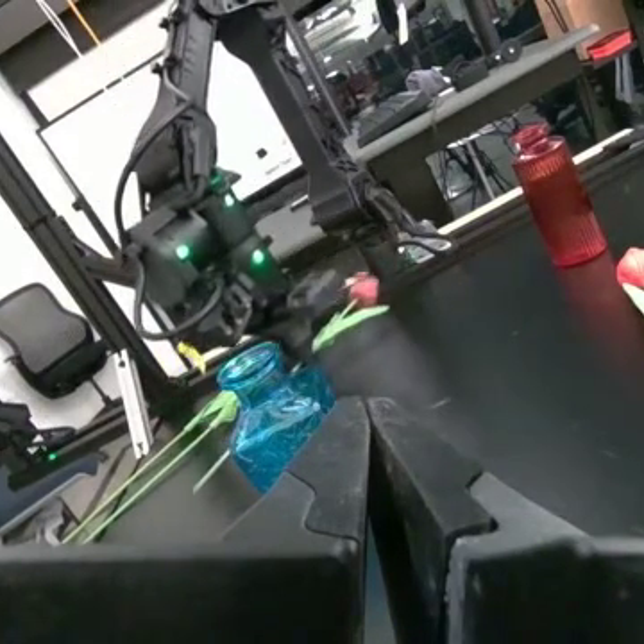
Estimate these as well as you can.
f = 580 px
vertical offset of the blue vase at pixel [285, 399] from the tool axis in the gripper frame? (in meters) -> For the arm to point straight at the blue vase at pixel [285, 399], its up/down shift in the gripper's own frame is 0.125 m down.
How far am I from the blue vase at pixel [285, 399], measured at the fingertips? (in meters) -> The blue vase at pixel [285, 399] is 0.277 m away.
